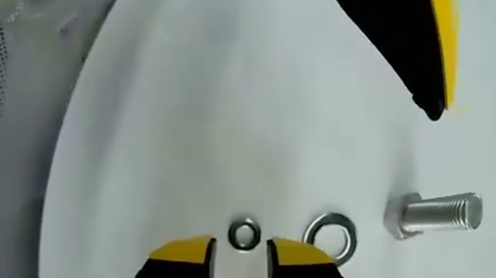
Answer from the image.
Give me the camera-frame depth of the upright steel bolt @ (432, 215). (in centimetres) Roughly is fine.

9 centimetres

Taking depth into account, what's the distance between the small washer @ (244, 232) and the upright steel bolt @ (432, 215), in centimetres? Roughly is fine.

10 centimetres

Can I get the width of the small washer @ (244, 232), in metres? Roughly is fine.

0.02 metres

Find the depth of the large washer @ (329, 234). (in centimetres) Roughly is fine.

13 centimetres

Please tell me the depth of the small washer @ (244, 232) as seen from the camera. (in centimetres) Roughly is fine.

13 centimetres

